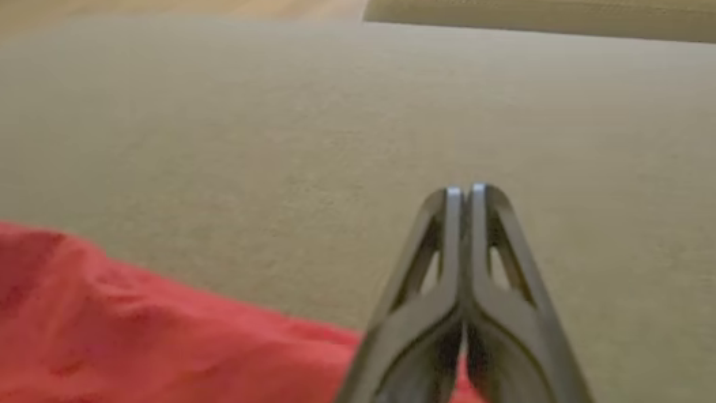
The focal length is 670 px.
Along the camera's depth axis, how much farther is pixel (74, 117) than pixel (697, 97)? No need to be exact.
0.09 metres.

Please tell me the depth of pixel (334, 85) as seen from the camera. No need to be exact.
0.41 metres.

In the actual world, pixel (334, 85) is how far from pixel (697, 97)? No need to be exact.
0.21 metres.

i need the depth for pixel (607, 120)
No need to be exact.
0.33 metres.

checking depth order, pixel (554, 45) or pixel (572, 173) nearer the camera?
Pixel (572, 173).

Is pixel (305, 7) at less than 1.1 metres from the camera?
No.

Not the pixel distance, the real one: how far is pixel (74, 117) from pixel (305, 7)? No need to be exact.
1.31 metres.

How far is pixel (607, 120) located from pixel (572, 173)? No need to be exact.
0.05 metres.

